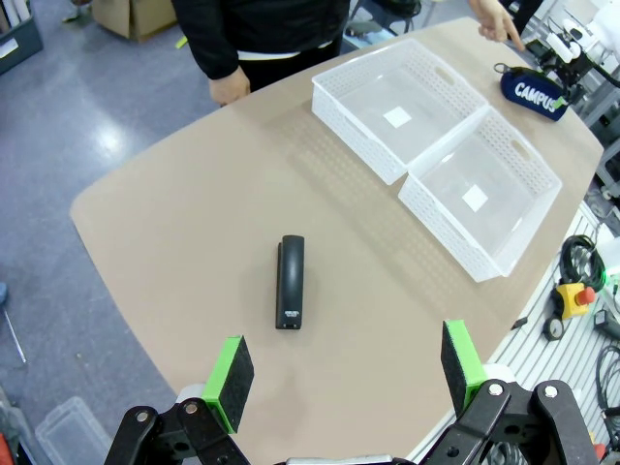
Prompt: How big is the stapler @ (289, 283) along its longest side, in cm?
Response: 11.5 cm.

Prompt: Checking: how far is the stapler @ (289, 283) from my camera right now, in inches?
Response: 16.6 in.

